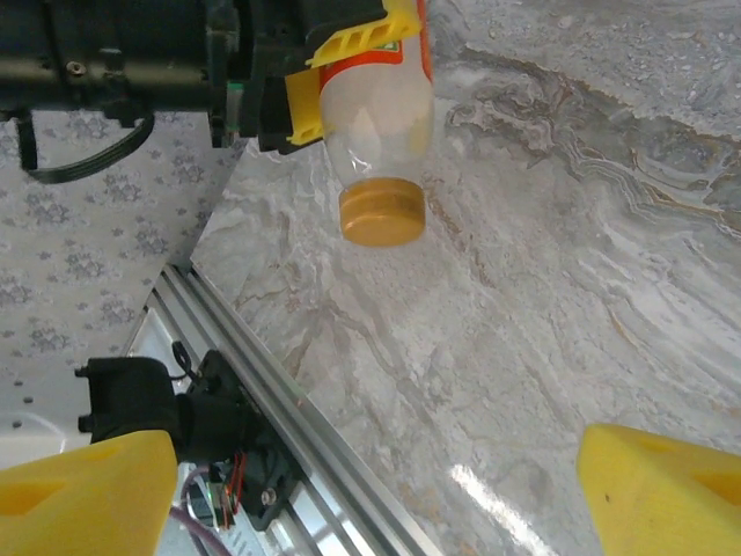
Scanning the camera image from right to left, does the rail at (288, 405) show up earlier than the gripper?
No.
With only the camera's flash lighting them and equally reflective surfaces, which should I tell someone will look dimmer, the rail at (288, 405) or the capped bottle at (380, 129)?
The rail.
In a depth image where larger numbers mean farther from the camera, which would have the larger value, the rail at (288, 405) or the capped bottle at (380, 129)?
The rail.
